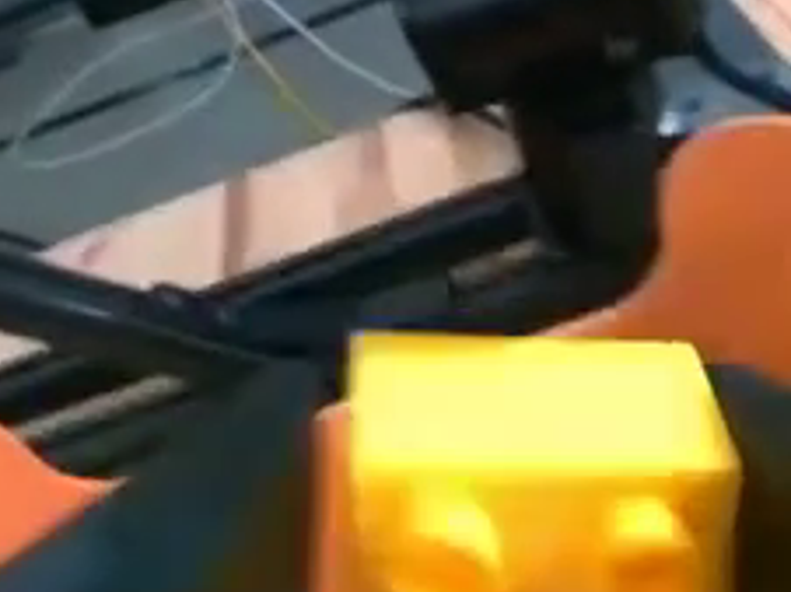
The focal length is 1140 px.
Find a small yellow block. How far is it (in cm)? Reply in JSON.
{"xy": [544, 478], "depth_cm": 9.0}
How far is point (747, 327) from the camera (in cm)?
27.9
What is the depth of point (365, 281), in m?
0.444
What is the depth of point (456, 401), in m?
0.096
